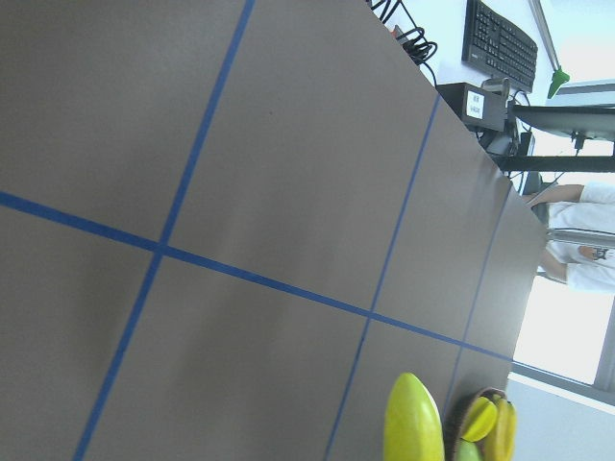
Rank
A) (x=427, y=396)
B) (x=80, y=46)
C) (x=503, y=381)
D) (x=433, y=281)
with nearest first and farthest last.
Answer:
(x=427, y=396) → (x=80, y=46) → (x=433, y=281) → (x=503, y=381)

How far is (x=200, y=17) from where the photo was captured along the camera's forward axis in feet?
1.423

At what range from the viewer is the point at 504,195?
106.1 centimetres

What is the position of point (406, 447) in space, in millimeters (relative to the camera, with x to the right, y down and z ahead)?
(64, 137, 285)

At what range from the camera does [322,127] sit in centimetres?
57.8

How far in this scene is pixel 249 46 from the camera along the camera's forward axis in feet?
1.574

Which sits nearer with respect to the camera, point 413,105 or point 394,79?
point 394,79

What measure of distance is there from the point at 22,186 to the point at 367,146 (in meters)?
0.444

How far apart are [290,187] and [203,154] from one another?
5.14 inches

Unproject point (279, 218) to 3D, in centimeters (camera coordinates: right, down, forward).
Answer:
(-3.5, -1.7, 54.6)

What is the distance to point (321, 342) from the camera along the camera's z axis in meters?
0.639

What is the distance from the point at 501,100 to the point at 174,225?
0.908m

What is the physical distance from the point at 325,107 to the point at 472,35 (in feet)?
2.122

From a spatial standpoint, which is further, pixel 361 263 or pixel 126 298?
pixel 361 263

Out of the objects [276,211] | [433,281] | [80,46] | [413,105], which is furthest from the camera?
[433,281]

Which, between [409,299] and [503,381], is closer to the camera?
[409,299]

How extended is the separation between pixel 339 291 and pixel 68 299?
1.219ft

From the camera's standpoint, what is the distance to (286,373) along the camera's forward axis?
595 millimetres

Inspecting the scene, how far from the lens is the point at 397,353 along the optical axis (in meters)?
0.801

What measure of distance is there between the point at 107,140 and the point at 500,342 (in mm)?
1112

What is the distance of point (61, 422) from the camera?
1.285 feet

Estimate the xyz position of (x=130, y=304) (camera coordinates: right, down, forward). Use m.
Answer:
(-0.168, 0.069, 0.422)

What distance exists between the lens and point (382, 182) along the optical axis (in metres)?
0.693
